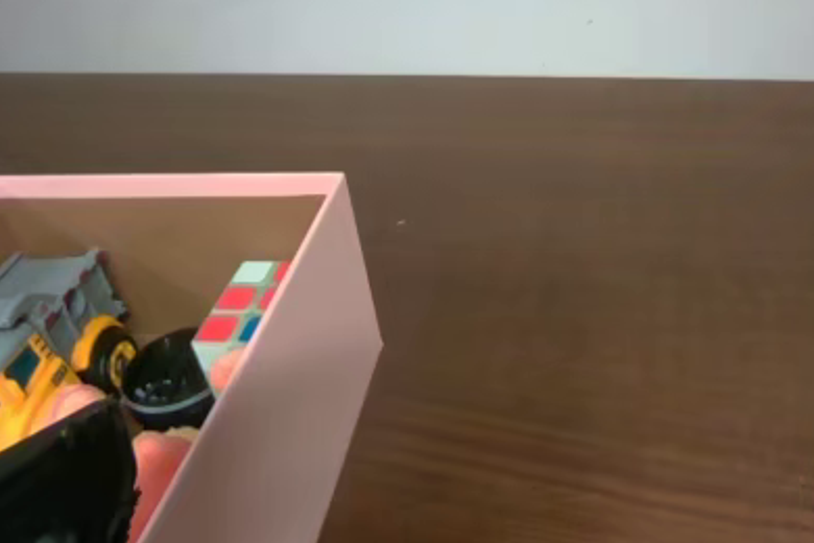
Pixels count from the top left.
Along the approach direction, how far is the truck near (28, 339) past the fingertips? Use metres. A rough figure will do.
About 0.16 metres

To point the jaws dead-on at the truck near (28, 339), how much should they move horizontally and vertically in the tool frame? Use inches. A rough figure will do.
Left: 7 inches / down: 4 inches

